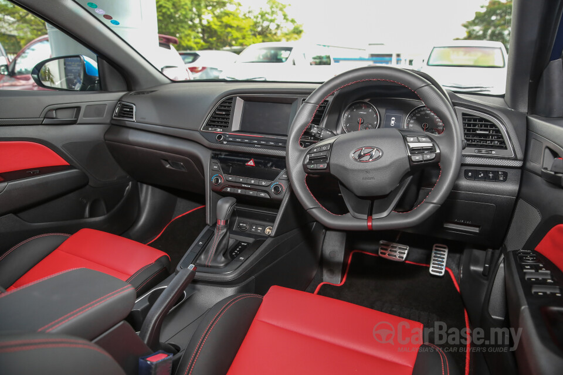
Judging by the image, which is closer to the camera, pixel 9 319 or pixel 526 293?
pixel 9 319

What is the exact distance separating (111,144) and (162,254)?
1.11 metres

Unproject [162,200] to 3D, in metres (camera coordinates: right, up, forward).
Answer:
(-0.91, -0.10, 2.98)

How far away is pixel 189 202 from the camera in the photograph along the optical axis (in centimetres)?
303

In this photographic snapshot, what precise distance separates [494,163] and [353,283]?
1099 millimetres

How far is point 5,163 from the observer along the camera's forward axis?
2027mm

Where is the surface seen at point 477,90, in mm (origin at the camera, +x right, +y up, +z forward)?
(981, 487, 1943)

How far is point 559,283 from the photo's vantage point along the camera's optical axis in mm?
1146

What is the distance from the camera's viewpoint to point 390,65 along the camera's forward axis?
133cm

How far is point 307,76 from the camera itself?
8.35 feet

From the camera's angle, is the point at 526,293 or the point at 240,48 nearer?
the point at 526,293

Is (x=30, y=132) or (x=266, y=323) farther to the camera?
(x=30, y=132)

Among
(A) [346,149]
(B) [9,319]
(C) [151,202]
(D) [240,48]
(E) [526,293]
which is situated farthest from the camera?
(D) [240,48]

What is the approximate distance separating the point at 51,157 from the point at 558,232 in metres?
2.49

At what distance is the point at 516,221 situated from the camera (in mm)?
1788

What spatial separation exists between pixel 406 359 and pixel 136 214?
2.31 metres

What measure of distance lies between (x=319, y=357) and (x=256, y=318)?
234 mm

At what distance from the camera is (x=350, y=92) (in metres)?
1.77

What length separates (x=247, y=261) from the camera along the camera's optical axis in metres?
1.89

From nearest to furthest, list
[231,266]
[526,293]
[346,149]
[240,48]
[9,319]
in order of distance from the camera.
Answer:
[9,319], [526,293], [346,149], [231,266], [240,48]

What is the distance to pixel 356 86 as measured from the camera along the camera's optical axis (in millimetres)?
1722

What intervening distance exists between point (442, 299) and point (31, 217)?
2.36m

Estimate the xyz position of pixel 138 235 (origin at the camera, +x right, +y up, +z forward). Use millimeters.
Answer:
(-1042, -351, 2814)
